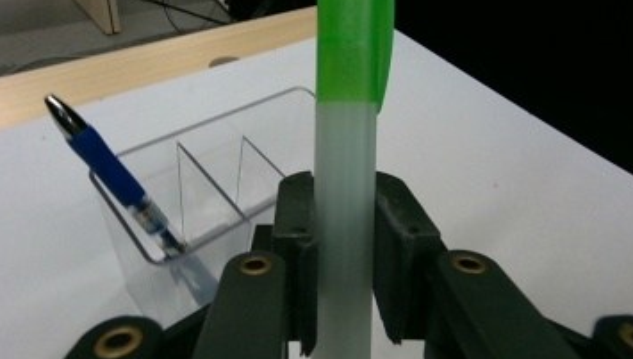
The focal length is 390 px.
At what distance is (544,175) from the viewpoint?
0.392 meters

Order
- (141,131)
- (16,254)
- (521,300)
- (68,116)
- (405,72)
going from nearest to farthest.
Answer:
1. (521,300)
2. (68,116)
3. (16,254)
4. (141,131)
5. (405,72)

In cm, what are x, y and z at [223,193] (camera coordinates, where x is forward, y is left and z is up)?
(17.5, 4.2, -0.6)

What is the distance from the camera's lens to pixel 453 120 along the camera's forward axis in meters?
0.425

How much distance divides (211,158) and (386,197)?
0.142m

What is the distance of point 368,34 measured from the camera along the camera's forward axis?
3.25 inches

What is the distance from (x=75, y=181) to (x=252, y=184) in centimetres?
13.8

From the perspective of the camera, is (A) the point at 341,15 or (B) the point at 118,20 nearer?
(A) the point at 341,15

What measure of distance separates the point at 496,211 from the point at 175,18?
1.665 m

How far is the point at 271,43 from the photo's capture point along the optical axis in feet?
1.632

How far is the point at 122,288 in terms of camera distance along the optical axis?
230 mm

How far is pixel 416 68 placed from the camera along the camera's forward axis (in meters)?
0.484

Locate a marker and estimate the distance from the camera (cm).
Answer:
(343, 222), 8.6 cm

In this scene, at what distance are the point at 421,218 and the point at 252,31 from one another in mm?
485

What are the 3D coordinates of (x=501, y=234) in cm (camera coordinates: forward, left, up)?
(32.7, -15.5, -4.6)

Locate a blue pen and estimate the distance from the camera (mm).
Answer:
(111, 172), 158 mm

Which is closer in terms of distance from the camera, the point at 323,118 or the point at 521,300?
the point at 521,300

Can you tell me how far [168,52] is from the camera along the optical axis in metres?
0.437

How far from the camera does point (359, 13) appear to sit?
82 millimetres
